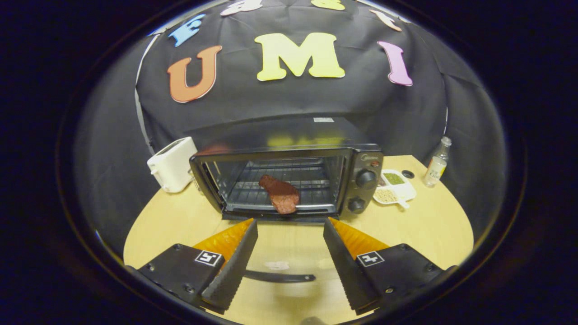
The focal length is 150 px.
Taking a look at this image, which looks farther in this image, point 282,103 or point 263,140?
point 282,103

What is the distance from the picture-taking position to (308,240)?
262 mm

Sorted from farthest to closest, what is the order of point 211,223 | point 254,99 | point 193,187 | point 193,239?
point 254,99
point 193,187
point 211,223
point 193,239

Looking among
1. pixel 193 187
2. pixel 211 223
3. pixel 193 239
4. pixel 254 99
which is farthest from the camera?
pixel 254 99

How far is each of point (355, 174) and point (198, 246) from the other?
0.747 feet

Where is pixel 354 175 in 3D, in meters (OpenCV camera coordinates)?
(0.098, 0.019, 0.216)

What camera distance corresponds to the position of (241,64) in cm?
43.4

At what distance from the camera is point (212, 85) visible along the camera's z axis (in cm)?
46.3

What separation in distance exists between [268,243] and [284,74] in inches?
25.26

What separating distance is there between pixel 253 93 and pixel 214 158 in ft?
1.415

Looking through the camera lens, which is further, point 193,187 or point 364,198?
point 193,187

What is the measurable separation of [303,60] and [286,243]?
70.4 centimetres

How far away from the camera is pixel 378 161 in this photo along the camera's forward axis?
195 millimetres

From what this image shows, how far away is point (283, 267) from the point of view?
0.202 meters

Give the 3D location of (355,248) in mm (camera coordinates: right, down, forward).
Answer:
(46, 71, 83)

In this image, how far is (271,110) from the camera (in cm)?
54.0

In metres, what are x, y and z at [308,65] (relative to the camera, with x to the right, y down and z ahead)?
(0.062, -0.466, 0.457)

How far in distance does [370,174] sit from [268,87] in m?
0.525

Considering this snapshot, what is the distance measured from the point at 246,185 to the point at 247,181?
17 millimetres

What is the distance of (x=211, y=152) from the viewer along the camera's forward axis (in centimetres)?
22.4

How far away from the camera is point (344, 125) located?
1.050 feet

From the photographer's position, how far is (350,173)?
0.217 meters
